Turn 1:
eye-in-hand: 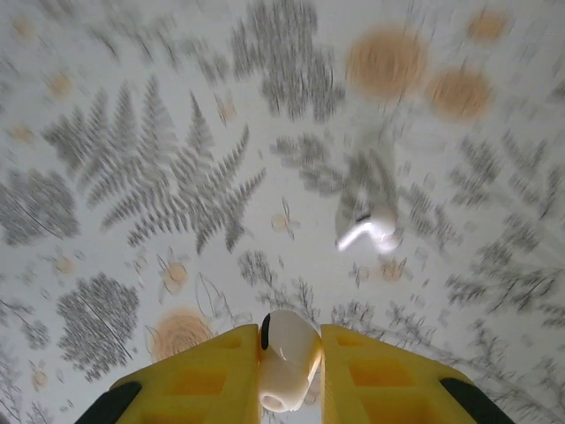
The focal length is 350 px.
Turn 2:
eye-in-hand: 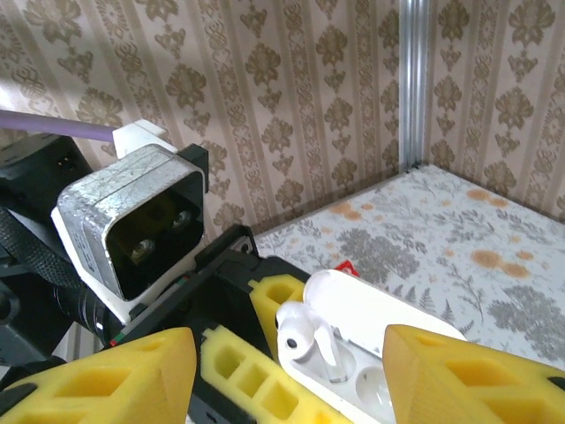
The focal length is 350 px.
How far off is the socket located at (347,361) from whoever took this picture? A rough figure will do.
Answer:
The depth is 115 mm.
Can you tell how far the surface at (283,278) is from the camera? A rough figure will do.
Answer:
Roughly 151 mm from the viewpoint.
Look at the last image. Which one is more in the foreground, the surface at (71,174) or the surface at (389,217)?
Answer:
Looks like the surface at (71,174).
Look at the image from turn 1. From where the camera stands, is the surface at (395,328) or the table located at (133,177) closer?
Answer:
The surface at (395,328) is in front.
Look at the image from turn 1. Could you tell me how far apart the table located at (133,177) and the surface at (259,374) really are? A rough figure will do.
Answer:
Roughly 172 mm.
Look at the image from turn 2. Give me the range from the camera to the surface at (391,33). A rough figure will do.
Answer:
I'd estimate 691 mm.
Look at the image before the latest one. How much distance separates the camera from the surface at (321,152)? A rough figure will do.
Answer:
Somewhere near 191 mm.
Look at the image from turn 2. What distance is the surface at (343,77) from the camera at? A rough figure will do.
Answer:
Roughly 692 mm.
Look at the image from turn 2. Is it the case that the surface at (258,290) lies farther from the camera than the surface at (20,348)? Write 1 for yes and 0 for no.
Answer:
0
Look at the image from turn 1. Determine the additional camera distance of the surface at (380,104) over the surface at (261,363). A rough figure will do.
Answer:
The gap is 108 mm.
